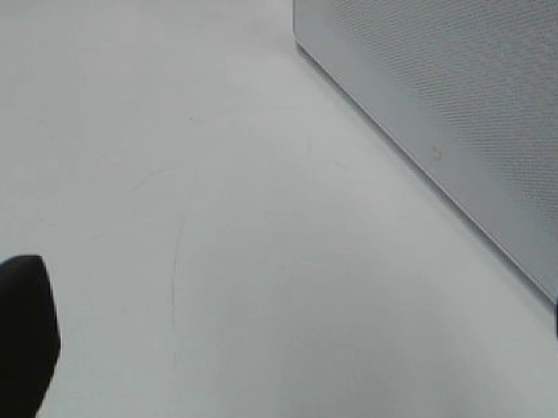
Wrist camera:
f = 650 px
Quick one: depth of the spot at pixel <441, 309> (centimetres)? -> About 40.5 centimetres.
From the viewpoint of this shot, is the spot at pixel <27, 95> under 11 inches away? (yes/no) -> No.
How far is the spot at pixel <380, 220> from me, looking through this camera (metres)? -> About 0.444 metres.
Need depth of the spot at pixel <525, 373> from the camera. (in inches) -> About 14.9 inches.
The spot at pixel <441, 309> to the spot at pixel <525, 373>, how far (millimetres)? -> About 58 millimetres.
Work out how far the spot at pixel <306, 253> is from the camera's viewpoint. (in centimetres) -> About 43.0 centimetres.
